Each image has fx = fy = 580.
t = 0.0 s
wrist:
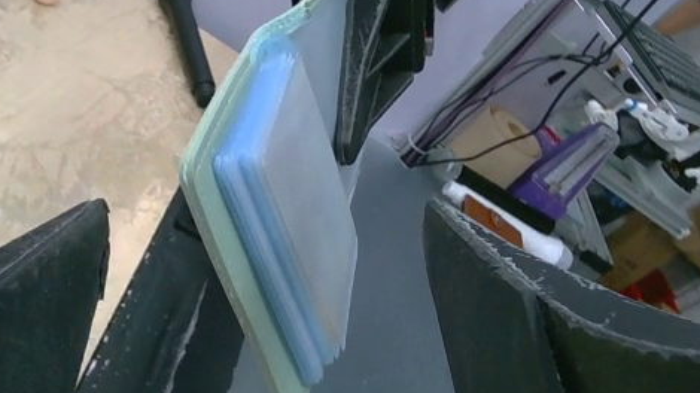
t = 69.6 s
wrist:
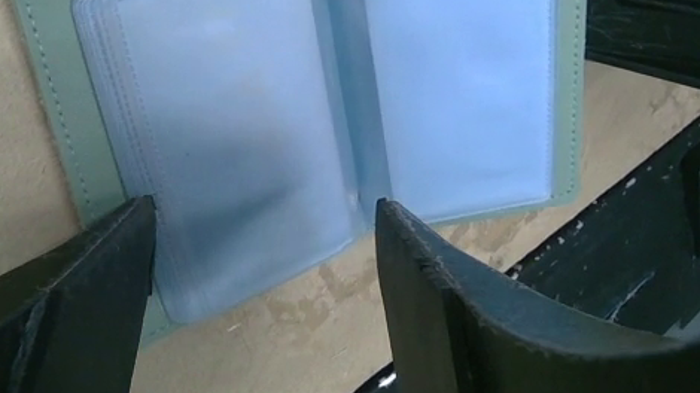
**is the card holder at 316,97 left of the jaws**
no

